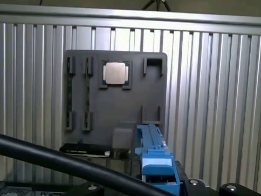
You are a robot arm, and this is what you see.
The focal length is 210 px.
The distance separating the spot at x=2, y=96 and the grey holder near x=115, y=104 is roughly 0.24m.
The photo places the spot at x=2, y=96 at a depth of 0.45m.
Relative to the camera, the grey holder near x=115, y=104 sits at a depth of 0.43m.
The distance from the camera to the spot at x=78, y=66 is 0.44m.
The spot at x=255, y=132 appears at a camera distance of 0.43m.
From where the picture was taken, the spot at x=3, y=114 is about 0.45m away.
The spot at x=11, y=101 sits 0.45m from the camera.
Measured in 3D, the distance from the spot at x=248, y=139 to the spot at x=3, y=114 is 0.52m.
